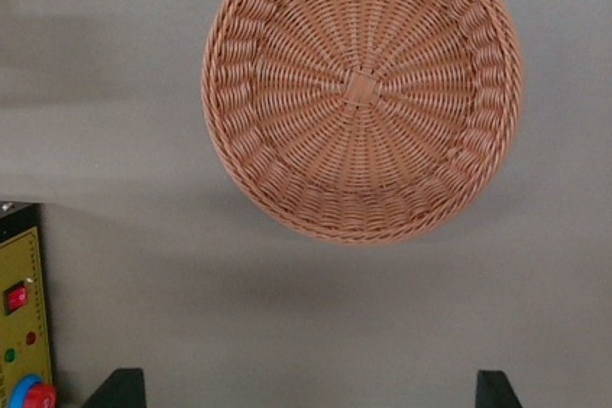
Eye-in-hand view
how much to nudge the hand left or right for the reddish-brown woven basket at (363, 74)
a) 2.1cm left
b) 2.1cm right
b
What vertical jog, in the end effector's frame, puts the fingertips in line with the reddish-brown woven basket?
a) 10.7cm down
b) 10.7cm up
b
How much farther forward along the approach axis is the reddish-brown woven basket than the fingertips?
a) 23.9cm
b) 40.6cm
b
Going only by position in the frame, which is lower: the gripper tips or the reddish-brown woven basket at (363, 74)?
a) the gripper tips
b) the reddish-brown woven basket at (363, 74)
a
